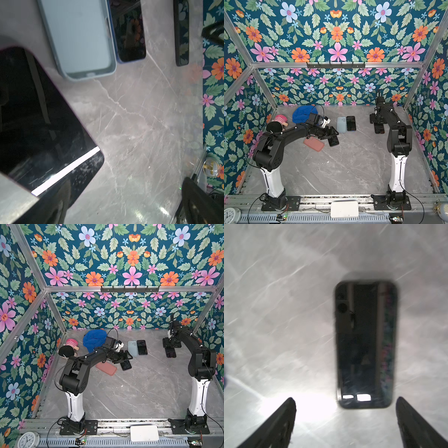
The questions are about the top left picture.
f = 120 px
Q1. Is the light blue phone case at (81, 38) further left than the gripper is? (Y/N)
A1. Y

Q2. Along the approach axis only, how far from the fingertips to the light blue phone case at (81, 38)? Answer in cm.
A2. 10.2

